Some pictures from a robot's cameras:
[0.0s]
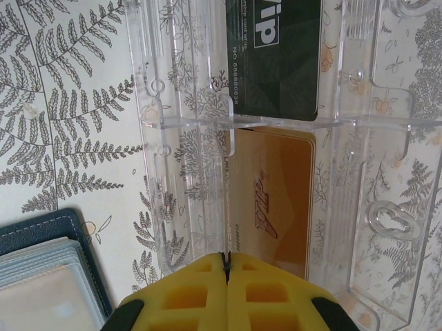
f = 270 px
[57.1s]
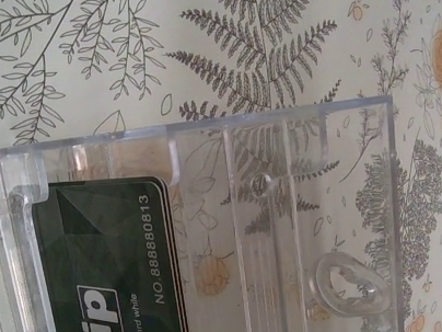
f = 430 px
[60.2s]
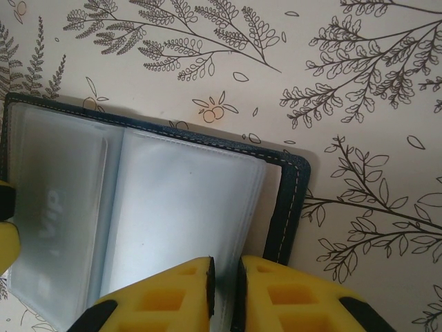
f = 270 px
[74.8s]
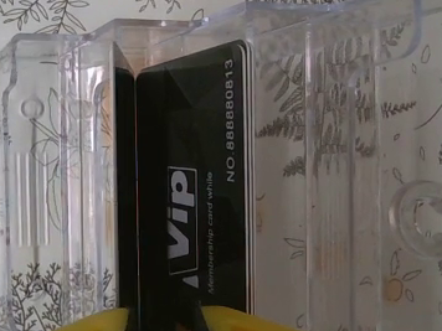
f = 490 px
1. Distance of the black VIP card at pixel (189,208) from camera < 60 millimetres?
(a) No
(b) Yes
(a) No
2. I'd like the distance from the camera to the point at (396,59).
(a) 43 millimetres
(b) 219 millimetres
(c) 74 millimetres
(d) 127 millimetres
(b) 219 millimetres
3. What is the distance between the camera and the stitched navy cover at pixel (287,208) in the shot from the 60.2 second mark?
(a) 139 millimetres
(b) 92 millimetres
(b) 92 millimetres
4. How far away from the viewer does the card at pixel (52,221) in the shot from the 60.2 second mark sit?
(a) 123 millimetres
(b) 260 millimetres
(a) 123 millimetres
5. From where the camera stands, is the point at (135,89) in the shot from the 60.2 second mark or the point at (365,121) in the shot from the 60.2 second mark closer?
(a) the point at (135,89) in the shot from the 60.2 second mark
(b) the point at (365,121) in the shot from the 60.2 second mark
(b) the point at (365,121) in the shot from the 60.2 second mark
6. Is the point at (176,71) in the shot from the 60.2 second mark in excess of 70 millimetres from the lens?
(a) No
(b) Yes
(b) Yes
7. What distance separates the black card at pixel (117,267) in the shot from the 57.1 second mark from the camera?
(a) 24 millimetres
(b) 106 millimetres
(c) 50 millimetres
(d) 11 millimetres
(b) 106 millimetres
